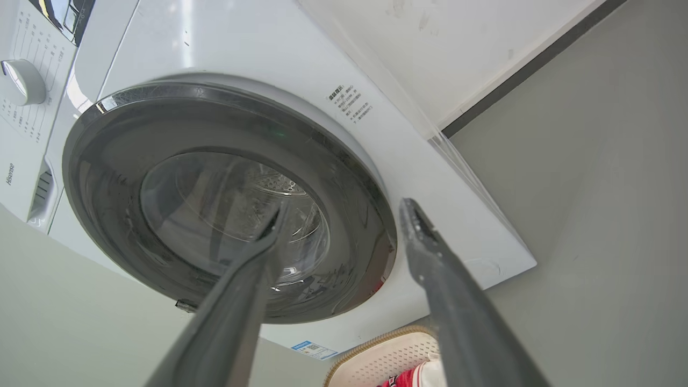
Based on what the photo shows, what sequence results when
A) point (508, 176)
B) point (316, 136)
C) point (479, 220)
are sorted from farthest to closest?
point (508, 176) → point (479, 220) → point (316, 136)

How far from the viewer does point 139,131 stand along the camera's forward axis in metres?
0.297

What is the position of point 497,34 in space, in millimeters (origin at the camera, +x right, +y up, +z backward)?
(451, 457, -749)

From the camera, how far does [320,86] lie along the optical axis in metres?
0.299

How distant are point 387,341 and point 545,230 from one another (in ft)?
1.301

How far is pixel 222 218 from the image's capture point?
19.27 inches

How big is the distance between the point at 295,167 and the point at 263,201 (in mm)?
171

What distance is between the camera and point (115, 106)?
0.901 feet

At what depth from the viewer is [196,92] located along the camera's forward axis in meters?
0.262

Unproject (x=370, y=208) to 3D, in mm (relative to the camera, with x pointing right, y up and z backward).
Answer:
(36, -23, -344)

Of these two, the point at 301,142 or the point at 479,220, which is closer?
the point at 301,142

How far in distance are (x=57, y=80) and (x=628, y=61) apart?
1104 millimetres

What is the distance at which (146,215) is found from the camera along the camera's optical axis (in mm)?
415

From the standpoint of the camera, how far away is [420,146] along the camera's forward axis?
34.4cm

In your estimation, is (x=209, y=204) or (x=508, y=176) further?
(x=508, y=176)

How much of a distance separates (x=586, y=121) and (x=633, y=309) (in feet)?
1.425

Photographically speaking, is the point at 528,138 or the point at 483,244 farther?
the point at 528,138

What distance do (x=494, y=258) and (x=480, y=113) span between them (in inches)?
23.85

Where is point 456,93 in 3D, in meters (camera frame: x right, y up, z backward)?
(0.377, 0.324, -0.867)

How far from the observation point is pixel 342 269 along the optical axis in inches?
17.65

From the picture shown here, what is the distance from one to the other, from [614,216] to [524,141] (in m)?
0.310

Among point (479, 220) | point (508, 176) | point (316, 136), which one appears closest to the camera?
point (316, 136)

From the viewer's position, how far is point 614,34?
661 millimetres
